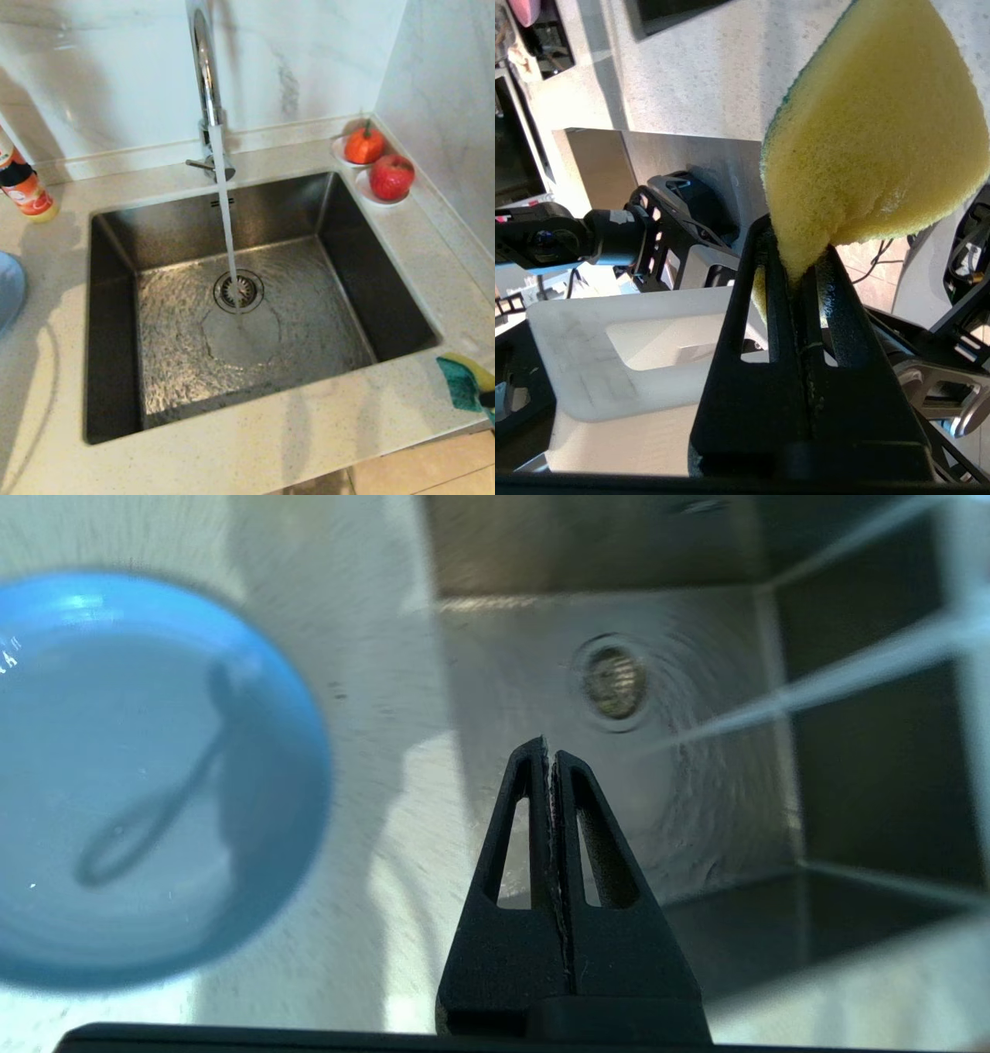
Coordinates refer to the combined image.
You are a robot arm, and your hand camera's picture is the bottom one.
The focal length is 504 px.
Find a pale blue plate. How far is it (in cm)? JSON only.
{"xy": [147, 782], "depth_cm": 25.0}
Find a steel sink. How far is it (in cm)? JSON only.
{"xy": [773, 805], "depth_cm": 66.7}
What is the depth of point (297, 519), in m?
0.29
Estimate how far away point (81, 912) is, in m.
0.24
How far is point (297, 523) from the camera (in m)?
0.29
